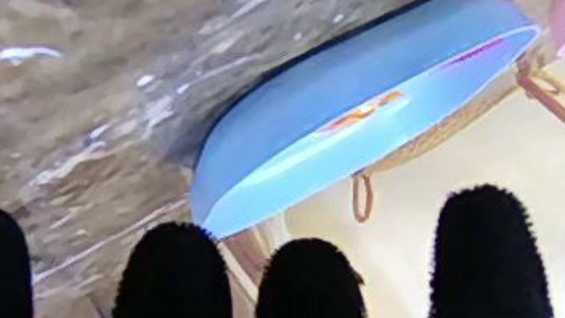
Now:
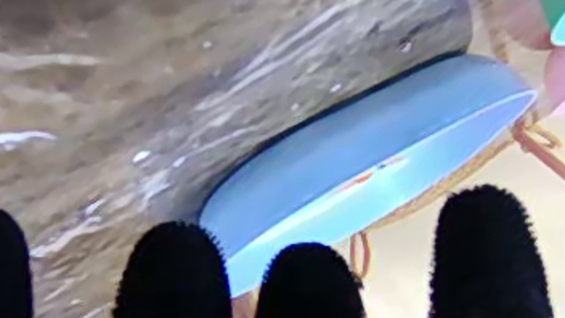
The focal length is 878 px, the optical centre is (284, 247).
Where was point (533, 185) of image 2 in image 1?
[536, 134]
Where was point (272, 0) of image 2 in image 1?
out of view
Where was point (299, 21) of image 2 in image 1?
out of view
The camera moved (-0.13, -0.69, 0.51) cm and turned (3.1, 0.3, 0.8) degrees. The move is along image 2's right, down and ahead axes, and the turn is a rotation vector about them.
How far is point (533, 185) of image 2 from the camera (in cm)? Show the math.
Match in image 1: (536, 134)
Lens distortion: small
Without the rotation = (536, 134) rotated by (-3.1, -0.3, -0.8) degrees = (528, 179)
Parallax in y = 179 − 185 = -6 px, too small to triangulate
Depth by eye ≈ 68.4 cm
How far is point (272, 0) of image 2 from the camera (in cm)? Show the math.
Match in image 1: out of view, so can't triangulate
Depth by eye ≈ 16.9 cm
